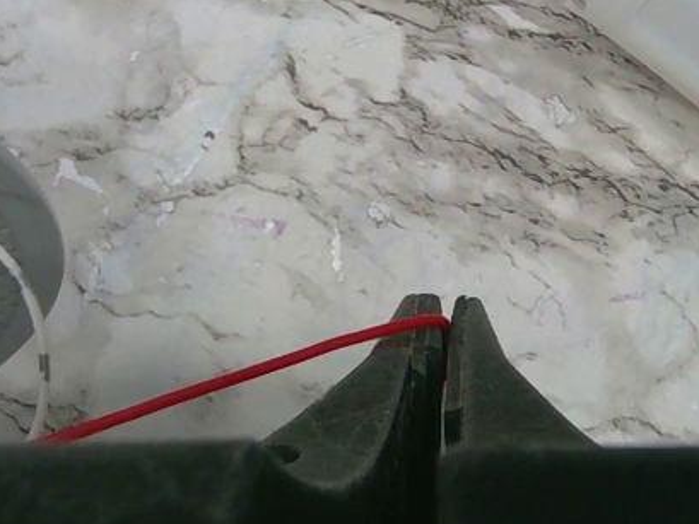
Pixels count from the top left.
Are the camera and the point at column 361, row 2 separated by more than 50 cm?
a. Yes
b. No
b. No
Which object lies further away from the lens, the point at column 487, row 497 or the point at column 158, row 255?
a. the point at column 158, row 255
b. the point at column 487, row 497
a. the point at column 158, row 255
How far off is the point at column 202, row 239 from whoever took this picture?
a. 3 cm
b. 12 cm
c. 24 cm
d. 6 cm
c. 24 cm
Work out how far the point at column 522, row 38 is from the camera's viewpoint.
a. 25 cm
b. 13 cm
a. 25 cm
Give the depth of the point at column 505, row 316 relative to the camera.
a. 23 cm
b. 39 cm
a. 23 cm
